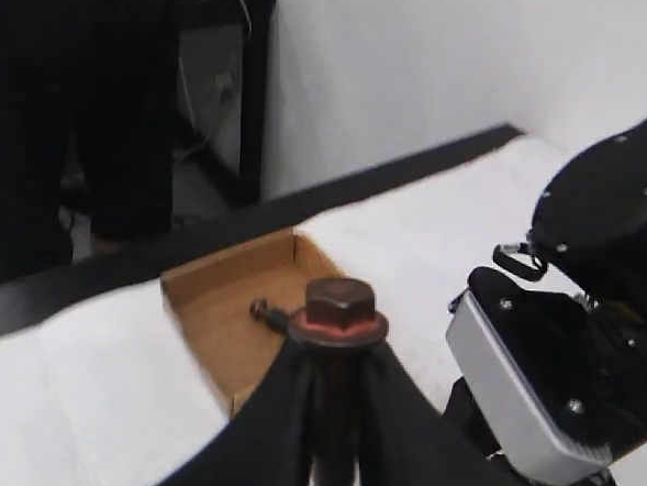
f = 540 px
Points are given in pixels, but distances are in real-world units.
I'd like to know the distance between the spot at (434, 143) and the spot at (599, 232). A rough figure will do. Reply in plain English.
Measured point to point, the spot at (434, 143) and the spot at (599, 232) are 96 cm apart.
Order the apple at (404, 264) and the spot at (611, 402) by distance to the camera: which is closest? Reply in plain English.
This image doesn't seem to have an apple in it.
